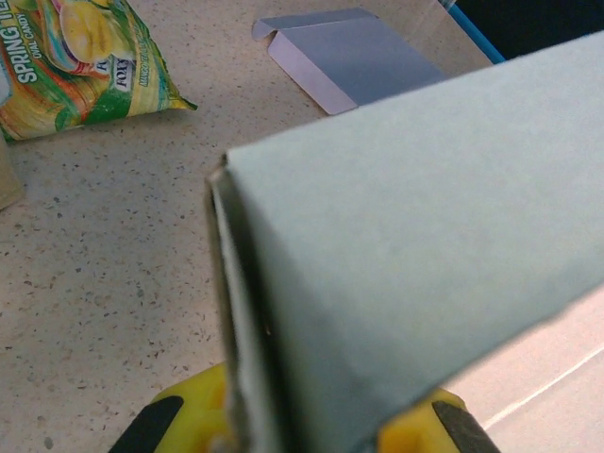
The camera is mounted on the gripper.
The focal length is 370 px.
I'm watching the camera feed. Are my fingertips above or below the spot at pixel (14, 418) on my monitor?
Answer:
The fingertips appear above the spot at pixel (14, 418) in the picture.
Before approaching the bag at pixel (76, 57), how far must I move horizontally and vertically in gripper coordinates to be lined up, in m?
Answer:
The in-plane displacement from the gripper axis to the bag at pixel (76, 57) amounts to 0.165 m to the left and 0.062 m up.
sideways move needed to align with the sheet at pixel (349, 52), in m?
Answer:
Approximately 0.048 m to the right.
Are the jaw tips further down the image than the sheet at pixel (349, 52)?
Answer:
Yes.
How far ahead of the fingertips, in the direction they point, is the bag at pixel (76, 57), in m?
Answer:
Around 0.214 m to go.
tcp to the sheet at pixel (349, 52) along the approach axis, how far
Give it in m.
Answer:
Still 0.421 m.
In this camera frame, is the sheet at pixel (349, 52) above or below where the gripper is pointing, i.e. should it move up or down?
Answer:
Shift up, then it points at the sheet at pixel (349, 52).
